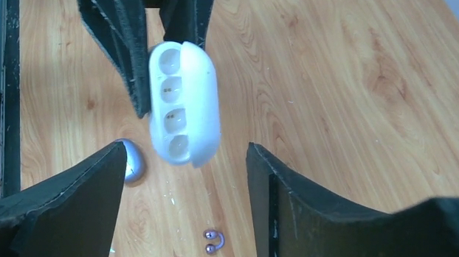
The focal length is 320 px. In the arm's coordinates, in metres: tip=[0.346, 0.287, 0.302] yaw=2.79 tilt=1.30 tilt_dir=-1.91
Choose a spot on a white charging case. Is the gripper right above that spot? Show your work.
White charging case: at (184, 104)
Spot straight below the gripper: (185, 161)
Gap right in the image ≈ 0.001 m
Gap up in the image ≈ 0.026 m
Image right, in the arm's axes = (cos(yaw), sin(yaw)) = (cos(2.79), sin(2.79)) = (-0.939, 0.344)
Image up, in the arm's axes = (-sin(yaw), cos(yaw)) = (-0.344, -0.939)
Move = gap right × image right + gap up × image up = 0.001 × (-0.939, 0.344) + 0.026 × (-0.344, -0.939) = (-0.010, -0.024) m
Target = tip + move = (0.346, 0.287) + (-0.010, -0.024) = (0.336, 0.263) m
Distance to move = √((-0.010)² + (-0.024)²) = 0.026 m
Lined up (within 0.02 m)? 0.026 ≥ 0.02, so no
